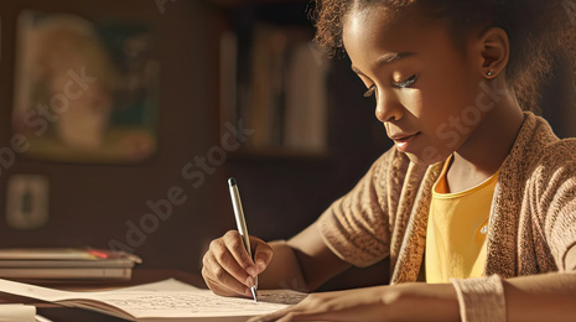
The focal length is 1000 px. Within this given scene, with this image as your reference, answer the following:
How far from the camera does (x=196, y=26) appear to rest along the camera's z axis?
2817mm

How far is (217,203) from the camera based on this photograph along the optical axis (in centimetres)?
283

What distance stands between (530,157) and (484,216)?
0.41 ft

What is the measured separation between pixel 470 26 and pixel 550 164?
0.20 metres

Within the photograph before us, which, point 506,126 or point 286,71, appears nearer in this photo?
point 506,126

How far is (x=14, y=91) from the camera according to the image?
9.09 ft

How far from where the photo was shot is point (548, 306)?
0.80 m

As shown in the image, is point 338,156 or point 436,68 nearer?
point 436,68

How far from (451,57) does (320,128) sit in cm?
128

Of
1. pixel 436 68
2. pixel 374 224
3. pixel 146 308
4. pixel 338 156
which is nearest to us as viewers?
pixel 146 308

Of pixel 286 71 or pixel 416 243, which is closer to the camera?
pixel 416 243

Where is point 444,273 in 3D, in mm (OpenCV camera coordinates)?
(205, 147, 1319)

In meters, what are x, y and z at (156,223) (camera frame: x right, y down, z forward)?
(-0.37, 0.18, 2.84)

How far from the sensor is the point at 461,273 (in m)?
1.28

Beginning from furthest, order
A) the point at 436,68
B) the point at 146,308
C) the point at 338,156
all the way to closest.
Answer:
1. the point at 338,156
2. the point at 436,68
3. the point at 146,308

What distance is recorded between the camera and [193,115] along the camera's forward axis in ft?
9.28

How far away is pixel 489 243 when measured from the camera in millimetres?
1161

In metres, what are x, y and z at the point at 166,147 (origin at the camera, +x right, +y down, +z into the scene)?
(-0.34, -0.04, 2.82)

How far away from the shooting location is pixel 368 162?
241 cm

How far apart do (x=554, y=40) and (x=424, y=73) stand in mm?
211

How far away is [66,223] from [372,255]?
1536 millimetres

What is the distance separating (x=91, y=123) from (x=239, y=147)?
0.43m

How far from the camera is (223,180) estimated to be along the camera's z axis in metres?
2.78
